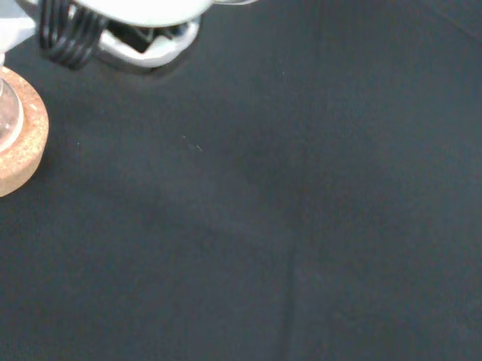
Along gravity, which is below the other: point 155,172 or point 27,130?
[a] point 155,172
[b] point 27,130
a
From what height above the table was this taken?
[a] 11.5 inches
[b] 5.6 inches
a
